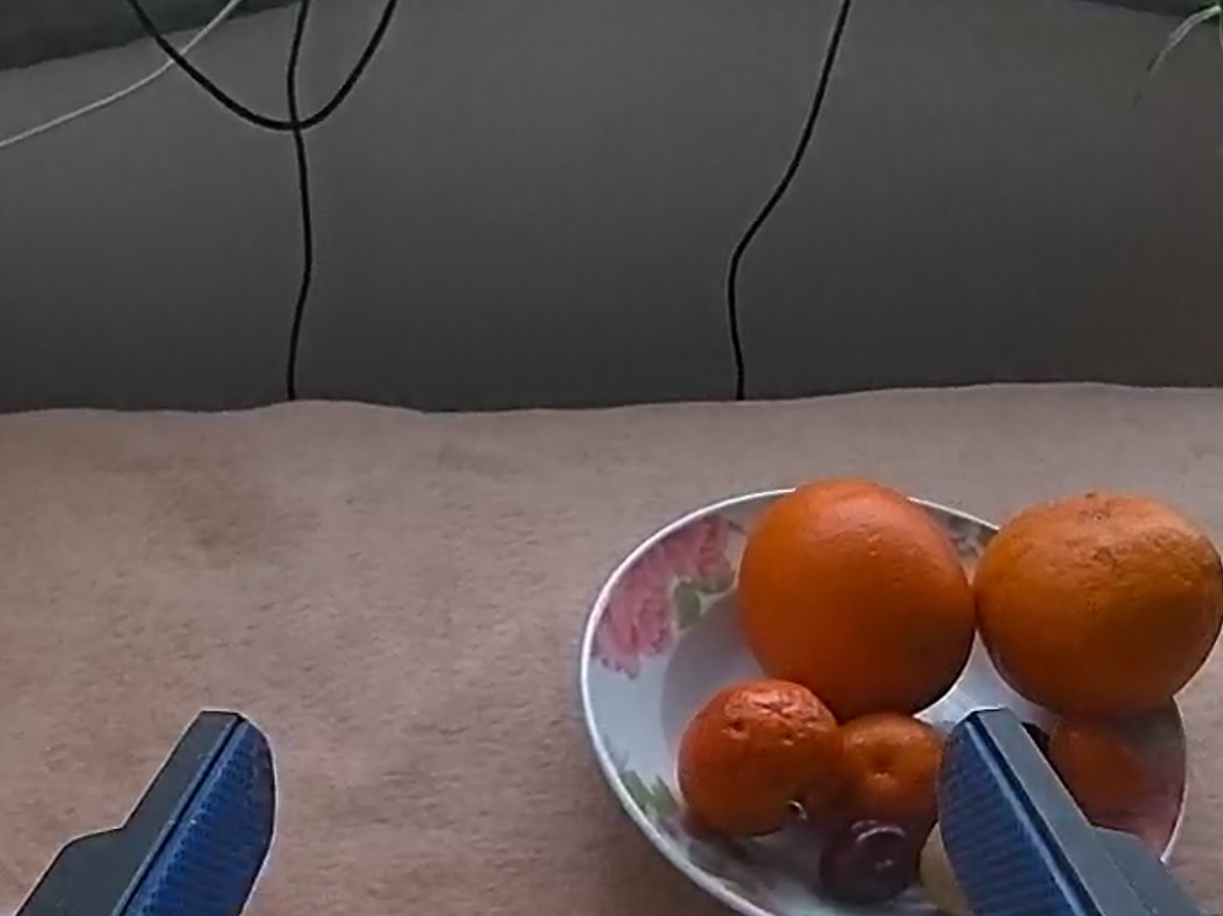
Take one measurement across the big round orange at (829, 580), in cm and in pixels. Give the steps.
Physical size ≈ 7.0 cm
Opposite edges: (751, 532), (963, 662)
Size in the image = √((963 − 751)² + (662 − 532)²) = 249 px
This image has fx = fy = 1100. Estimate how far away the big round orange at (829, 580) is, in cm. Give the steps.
Depth = focal length × physical size ÷ size in the image = 1100 × 7.0 ÷ 249 = 30.9 cm
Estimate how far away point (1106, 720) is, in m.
0.273
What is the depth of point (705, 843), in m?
0.251
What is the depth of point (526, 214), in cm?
53.9
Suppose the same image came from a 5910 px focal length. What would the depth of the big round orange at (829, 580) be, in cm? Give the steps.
Depth = focal length × physical size ÷ size in the image = 5910 × 7.0 ÷ 249 = 166.1 cm
